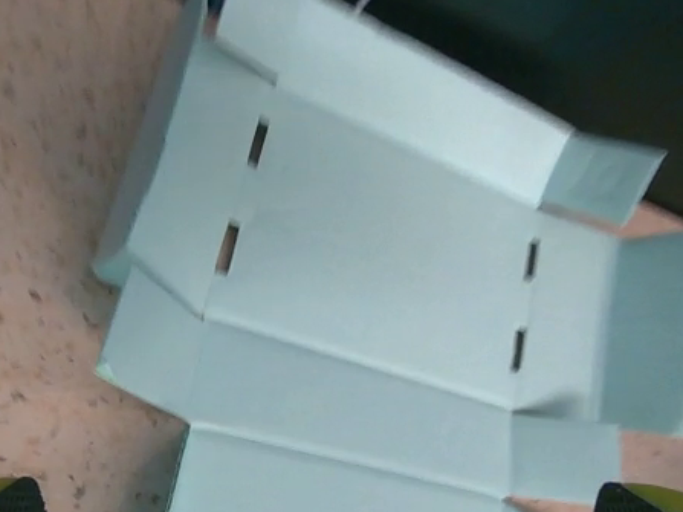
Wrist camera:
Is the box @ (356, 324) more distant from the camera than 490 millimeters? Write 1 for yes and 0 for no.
0

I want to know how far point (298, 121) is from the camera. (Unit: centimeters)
around 25.5 centimeters

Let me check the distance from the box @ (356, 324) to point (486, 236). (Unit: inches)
around 3.5 inches

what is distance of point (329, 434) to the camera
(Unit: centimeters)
around 22.4 centimeters

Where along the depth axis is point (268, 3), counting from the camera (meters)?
around 0.225 meters

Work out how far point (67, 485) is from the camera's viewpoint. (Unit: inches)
around 6.9 inches

